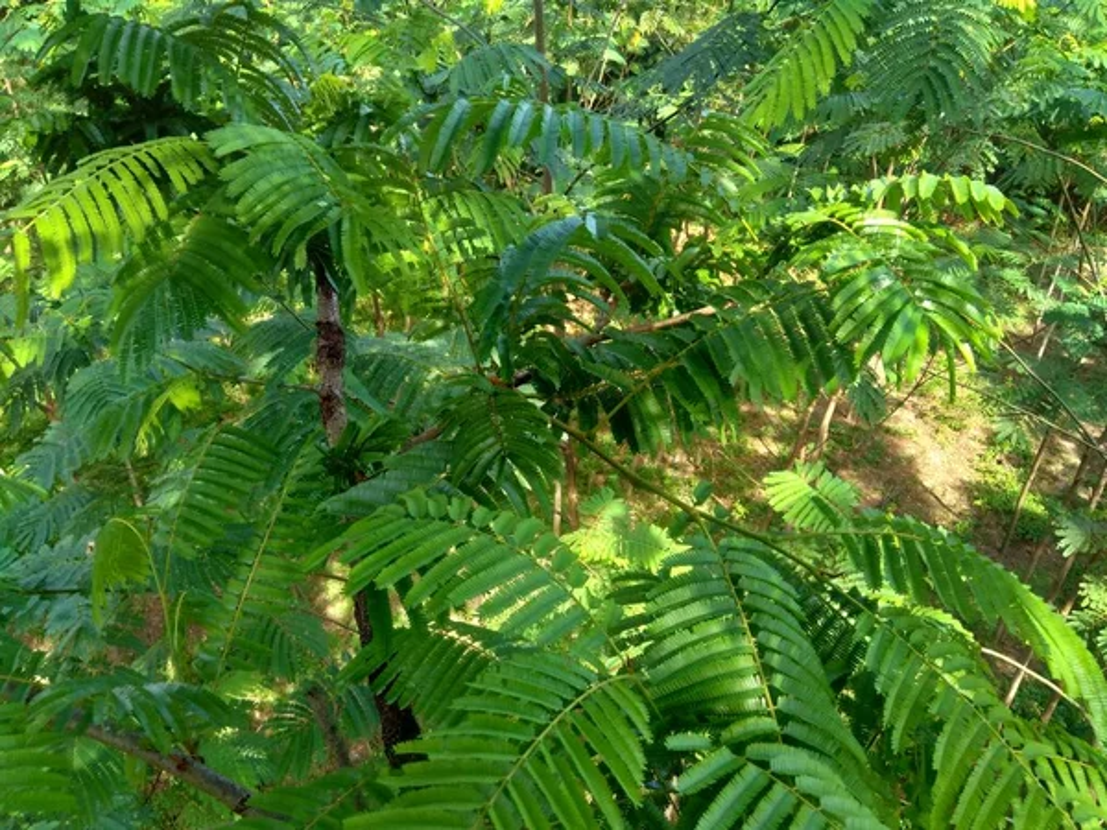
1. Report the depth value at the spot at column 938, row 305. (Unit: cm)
139
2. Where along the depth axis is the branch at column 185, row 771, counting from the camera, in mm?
1265
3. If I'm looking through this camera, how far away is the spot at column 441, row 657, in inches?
49
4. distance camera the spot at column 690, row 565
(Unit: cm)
120
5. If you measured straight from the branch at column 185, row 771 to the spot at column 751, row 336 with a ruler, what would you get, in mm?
950
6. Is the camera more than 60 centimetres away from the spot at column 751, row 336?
Yep
